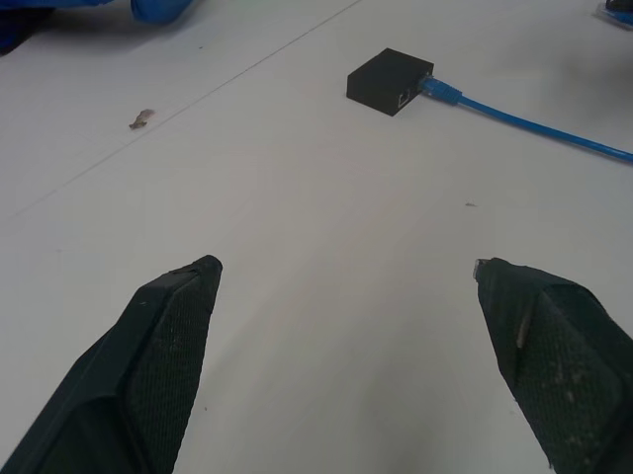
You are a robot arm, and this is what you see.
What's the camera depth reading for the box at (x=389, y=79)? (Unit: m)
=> Roughly 0.287 m
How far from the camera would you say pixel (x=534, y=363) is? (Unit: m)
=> Roughly 0.074 m
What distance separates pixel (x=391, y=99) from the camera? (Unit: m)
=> Roughly 0.279 m
